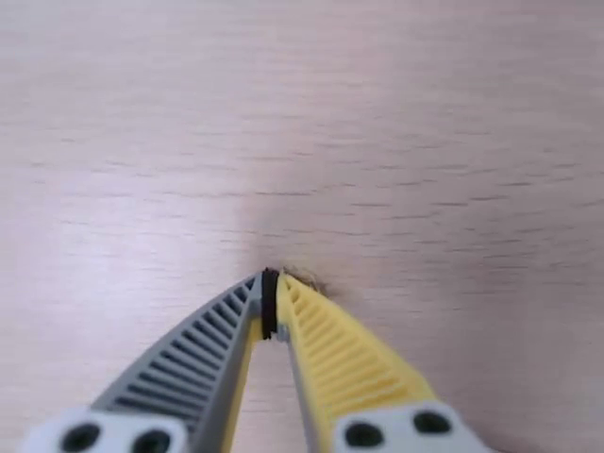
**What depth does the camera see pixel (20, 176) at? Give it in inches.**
approximately 4.3 in

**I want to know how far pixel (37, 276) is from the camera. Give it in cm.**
approximately 11.7 cm

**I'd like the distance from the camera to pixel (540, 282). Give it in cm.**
approximately 11.0 cm

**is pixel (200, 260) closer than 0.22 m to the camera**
yes

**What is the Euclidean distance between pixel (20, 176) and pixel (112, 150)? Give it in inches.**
approximately 1.0 in

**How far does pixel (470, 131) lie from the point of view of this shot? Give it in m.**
approximately 0.099 m

